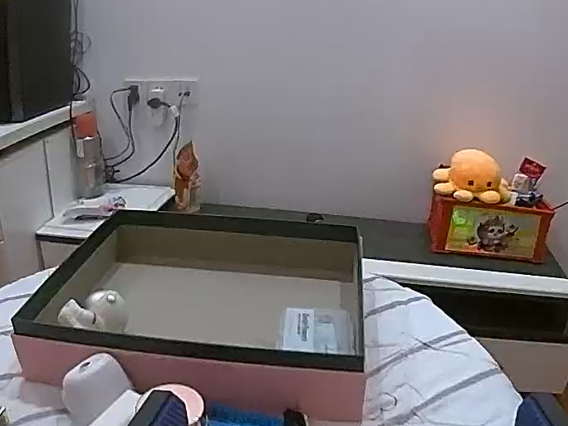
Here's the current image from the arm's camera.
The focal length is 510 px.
Input: Of left or right, which half of the picture lacks the orange plush? Return JSON.
Output: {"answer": "left"}
Input: Pushing the orange plush from its left side in the image, would it travel toward the middle or the edge of the photo? Return JSON.
Output: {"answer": "the edge"}
